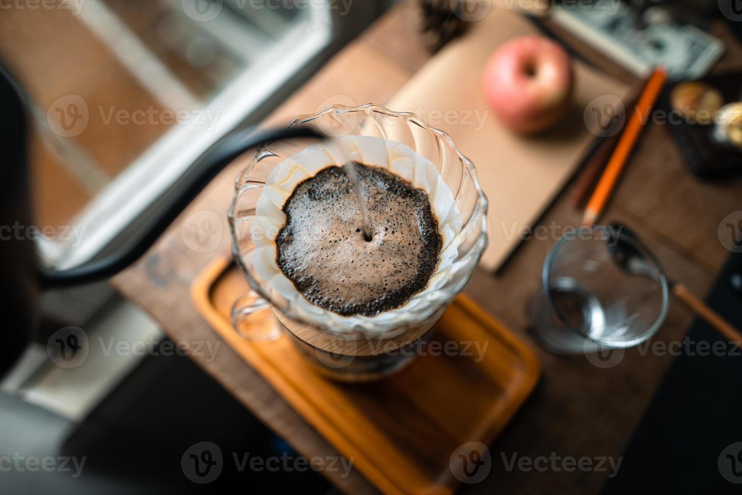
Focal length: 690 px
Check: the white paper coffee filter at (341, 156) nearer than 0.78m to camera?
yes
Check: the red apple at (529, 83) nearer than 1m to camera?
yes
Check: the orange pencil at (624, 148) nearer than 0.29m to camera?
no
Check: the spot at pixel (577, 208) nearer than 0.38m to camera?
no
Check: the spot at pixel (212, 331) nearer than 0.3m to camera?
no
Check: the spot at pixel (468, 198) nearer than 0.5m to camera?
yes
